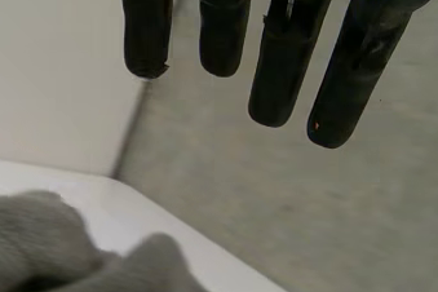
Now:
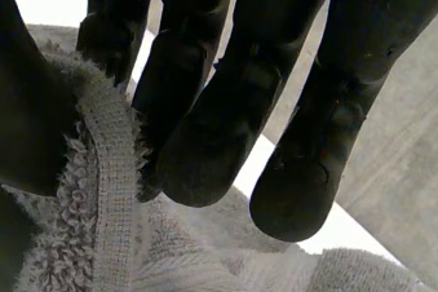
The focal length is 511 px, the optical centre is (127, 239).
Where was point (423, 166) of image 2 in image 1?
out of view
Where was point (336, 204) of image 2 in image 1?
out of view
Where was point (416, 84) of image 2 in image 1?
[435, 220]
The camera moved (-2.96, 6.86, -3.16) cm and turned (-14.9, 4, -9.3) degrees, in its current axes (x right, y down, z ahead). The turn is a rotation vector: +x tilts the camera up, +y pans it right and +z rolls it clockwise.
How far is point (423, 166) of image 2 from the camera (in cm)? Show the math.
Match in image 1: out of view, so can't triangulate
Depth by eye ≈ 59.6 cm
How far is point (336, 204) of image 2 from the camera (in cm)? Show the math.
Match in image 1: out of view, so can't triangulate
Depth by eye ≈ 66.0 cm
